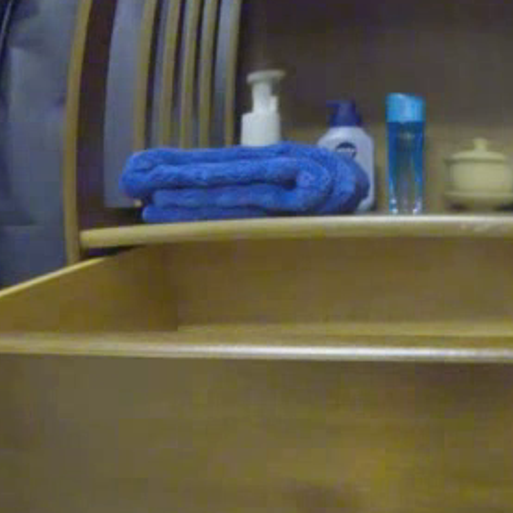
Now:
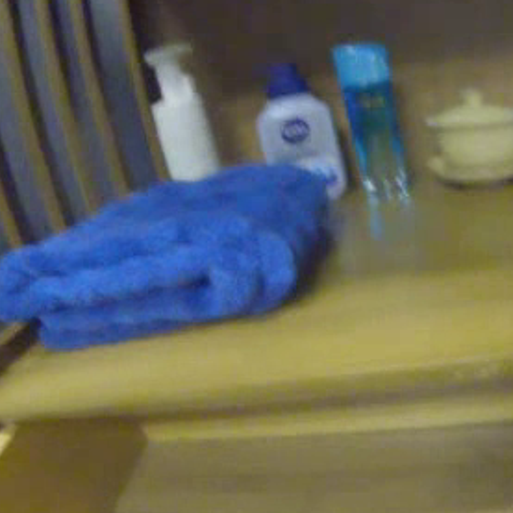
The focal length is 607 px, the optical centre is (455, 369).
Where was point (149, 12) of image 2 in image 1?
[250, 50]
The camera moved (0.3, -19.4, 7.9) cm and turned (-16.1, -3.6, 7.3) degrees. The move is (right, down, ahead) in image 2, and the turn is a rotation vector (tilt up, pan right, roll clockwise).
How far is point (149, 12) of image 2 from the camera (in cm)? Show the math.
In image 1: (250, 50)
Lens distortion: too large to triangulate
Depth by eye ≈ 40.9 cm
